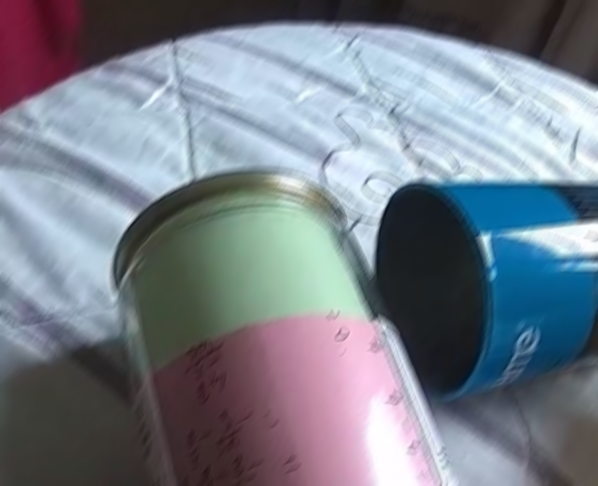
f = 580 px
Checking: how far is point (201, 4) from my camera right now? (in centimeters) Maybe 115.2 cm.
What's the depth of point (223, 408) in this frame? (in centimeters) Roughly 10.5 cm.
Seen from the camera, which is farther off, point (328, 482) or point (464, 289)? Point (464, 289) is more distant.
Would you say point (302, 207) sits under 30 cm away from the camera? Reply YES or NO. YES
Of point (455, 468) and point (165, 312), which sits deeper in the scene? Farther: point (455, 468)
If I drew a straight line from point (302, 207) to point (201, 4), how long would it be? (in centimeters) Around 115.2 cm, point to point.
